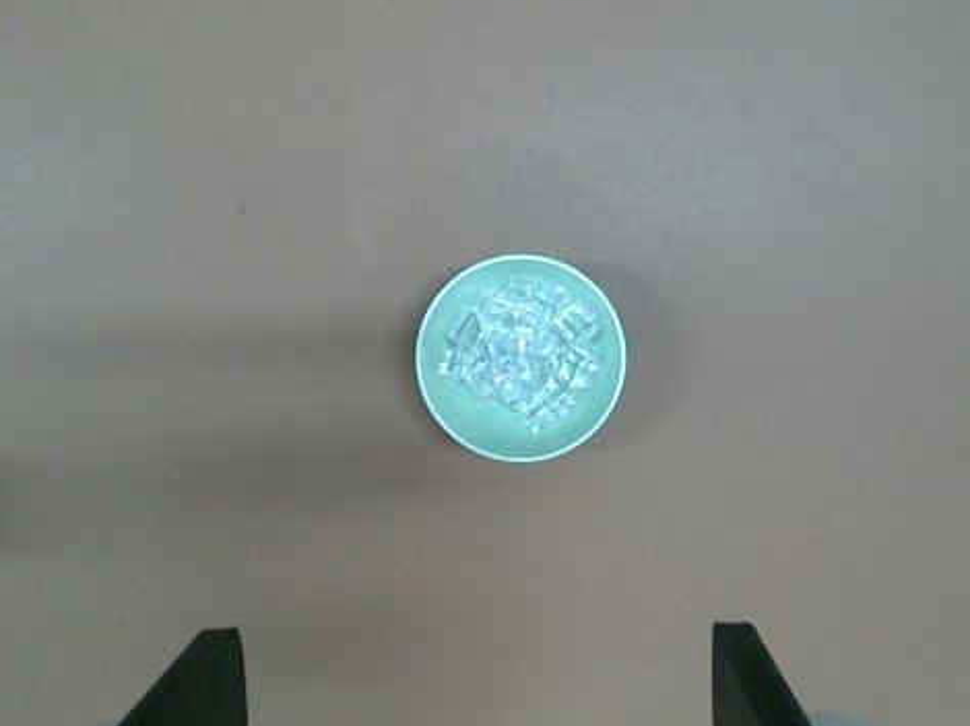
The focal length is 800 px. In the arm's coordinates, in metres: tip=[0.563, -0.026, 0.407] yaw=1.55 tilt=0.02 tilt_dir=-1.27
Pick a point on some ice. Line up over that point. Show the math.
Ice: at (521, 353)
Where the gripper would land: (517, 370)
Offset right in the image ≈ 0.002 m
Offset up in the image ≈ 0.011 m
Image right, in the arm's axes = (cos(yaw), sin(yaw)) = (cos(1.55), sin(1.55)) = (0.021, 1.000)
Image up, in the arm's axes = (-sin(yaw), cos(yaw)) = (-1.000, 0.021)
Move = offset right × image right + offset up × image up = 0.002 × (0.021, 1.000) + 0.011 × (-1.000, 0.021) = (-0.011, 0.002) m
New position = tip + move = (0.563, -0.026) + (-0.011, 0.002) = (0.552, -0.024) m
Distance to move = √((-0.011)² + 0.002²) = 0.011 m
Lined up before moving (within 0.02 m)? 0.011 < 0.02, so yes
